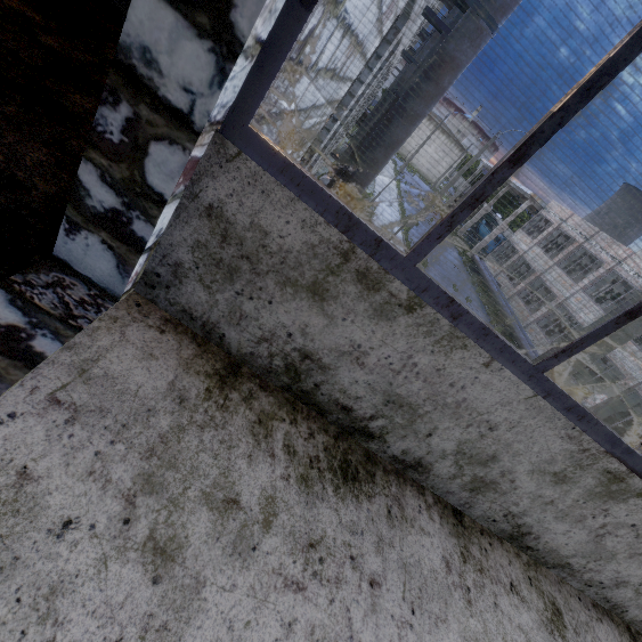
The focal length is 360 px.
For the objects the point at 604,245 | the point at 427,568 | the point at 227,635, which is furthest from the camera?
the point at 604,245

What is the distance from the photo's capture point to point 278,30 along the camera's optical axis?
1.04 meters

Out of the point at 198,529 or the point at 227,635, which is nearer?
the point at 227,635

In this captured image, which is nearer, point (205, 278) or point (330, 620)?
point (330, 620)

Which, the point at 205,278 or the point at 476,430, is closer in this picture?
the point at 205,278

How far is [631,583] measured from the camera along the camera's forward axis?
2187 millimetres

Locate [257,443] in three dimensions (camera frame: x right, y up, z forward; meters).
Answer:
(-0.27, -0.50, 1.48)

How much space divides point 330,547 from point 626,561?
1874 millimetres

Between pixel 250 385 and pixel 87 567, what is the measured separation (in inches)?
34.4

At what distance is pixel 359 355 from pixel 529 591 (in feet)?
5.47

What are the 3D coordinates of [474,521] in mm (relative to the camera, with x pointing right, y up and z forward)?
(867, -1140, 2083)

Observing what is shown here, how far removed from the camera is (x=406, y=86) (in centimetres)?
988

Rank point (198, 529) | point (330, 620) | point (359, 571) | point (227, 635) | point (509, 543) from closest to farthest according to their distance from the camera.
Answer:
point (227, 635)
point (198, 529)
point (330, 620)
point (359, 571)
point (509, 543)

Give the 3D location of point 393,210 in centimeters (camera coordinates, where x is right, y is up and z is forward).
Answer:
(627, 956, 3222)

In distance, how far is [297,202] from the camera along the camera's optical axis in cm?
129

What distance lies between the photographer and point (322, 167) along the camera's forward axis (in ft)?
85.4

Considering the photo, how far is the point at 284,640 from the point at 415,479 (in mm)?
1099

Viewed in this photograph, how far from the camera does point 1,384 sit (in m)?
1.02

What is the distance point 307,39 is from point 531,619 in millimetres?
2889

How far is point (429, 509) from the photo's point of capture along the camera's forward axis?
1.90 metres

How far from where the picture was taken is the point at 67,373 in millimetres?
1177

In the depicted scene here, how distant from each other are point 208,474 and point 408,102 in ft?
23.7

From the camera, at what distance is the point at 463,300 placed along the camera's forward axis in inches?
1038
